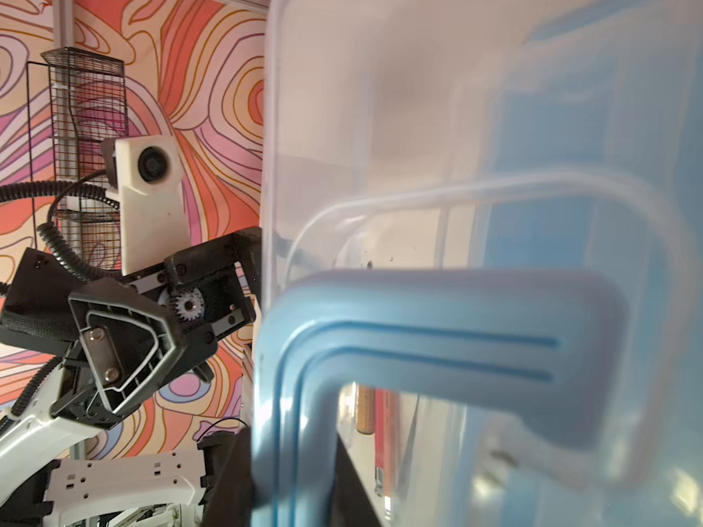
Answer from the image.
<question>Distance between the spot at (310, 465) and the spot at (243, 121) please
Report lengths in cm.</question>
<answer>77.5 cm</answer>
<question>Is the spot at (310, 465) nearer the camera than the spot at (203, 226) is?</question>
<answer>yes</answer>
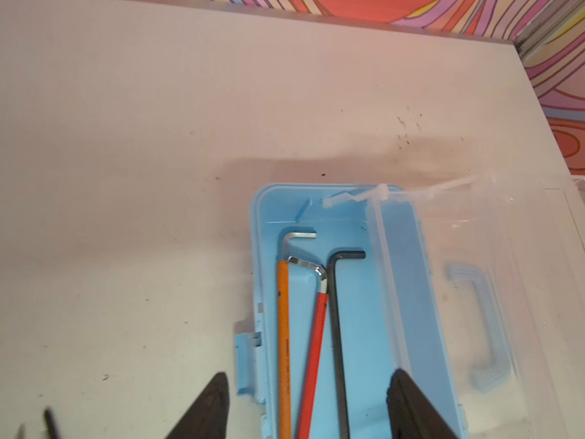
<question>Distance between the spot at (177, 157) and the spot at (384, 351) please
Report lengths in cm.</question>
<answer>28.7 cm</answer>
<question>Is the spot at (582, 42) nearer the camera than the spot at (97, 142) is?</question>
<answer>no</answer>
